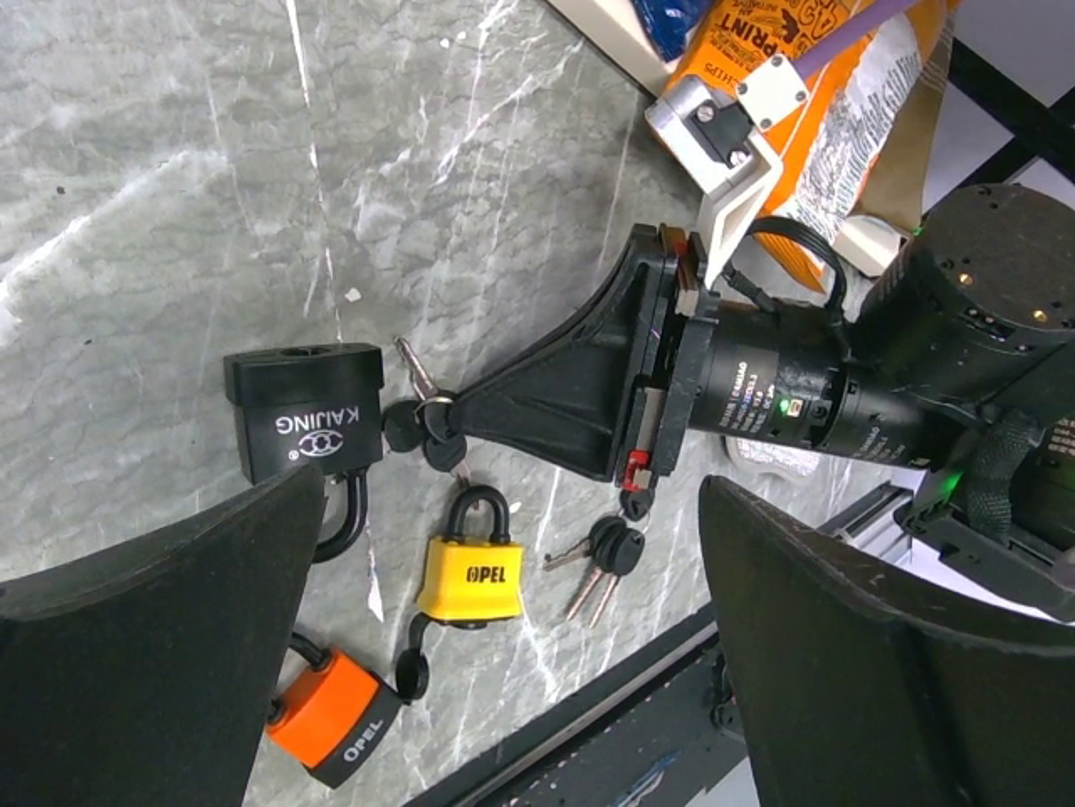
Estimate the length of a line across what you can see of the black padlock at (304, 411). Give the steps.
Physical size ≈ 5.4 cm
Endpoints: (236, 419), (379, 403)
Size in pixels = √((379 - 236)² + (419 - 403)²) = 144 px
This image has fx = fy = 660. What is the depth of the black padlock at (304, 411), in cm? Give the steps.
Distance = focal length × physical size / size in pixels = 660 × 5.4 / 144 = 24.8 cm
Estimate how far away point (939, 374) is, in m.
0.22
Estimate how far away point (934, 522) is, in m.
0.25
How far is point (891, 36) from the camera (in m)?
0.39
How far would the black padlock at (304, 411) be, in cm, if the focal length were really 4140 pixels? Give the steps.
Distance = focal length × physical size / size in pixels = 4140 × 5.4 / 144 = 155.2 cm
